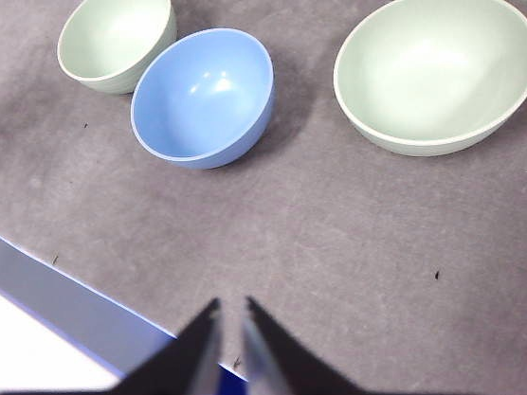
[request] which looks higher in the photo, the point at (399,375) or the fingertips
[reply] the fingertips
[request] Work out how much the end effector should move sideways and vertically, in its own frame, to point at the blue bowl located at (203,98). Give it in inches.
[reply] 1.2 in left and 1.4 in up
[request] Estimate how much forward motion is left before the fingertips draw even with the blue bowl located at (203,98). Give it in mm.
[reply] approximately 334 mm
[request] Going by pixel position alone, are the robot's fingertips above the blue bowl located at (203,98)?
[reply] no
